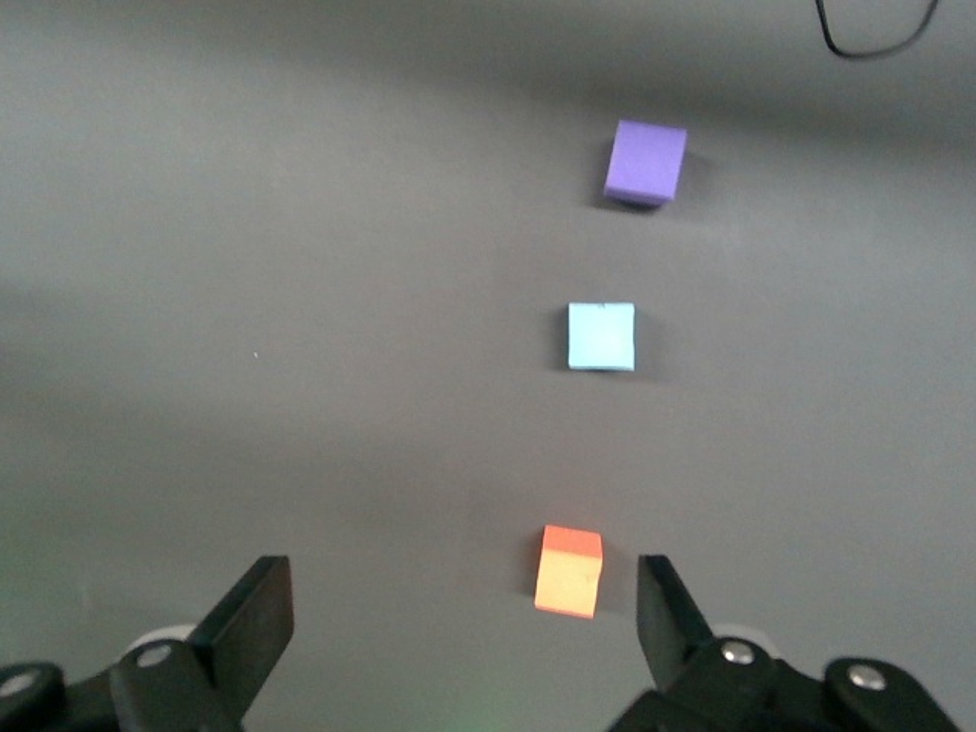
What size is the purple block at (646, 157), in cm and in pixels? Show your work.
True size ≈ 7.0 cm
Endpoints: (637, 204), (653, 126)
Size in the image = √((653 - 637)² + (204 - 126)²) = 80 px
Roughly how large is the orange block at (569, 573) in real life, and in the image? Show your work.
True size ≈ 8.6 cm
Endpoints: (563, 614), (576, 529)
Size in the image = √((576 - 563)² + (614 - 529)²) = 86 px
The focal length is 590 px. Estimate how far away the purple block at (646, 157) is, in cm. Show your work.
Depth = focal length × true size / size in the image = 590 × 7.0 / 80 = 51.6 cm
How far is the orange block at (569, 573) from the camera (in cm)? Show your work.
Depth = focal length × true size / size in the image = 590 × 8.6 / 86 = 59.0 cm
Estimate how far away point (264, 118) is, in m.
0.634
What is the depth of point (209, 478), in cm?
69.3
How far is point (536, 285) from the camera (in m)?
0.619
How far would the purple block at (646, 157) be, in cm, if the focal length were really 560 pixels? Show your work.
Depth = focal length × true size / size in the image = 560 × 7.0 / 80 = 49.0 cm
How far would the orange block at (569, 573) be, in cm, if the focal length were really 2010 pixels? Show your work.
Depth = focal length × true size / size in the image = 2010 × 8.6 / 86 = 201.0 cm
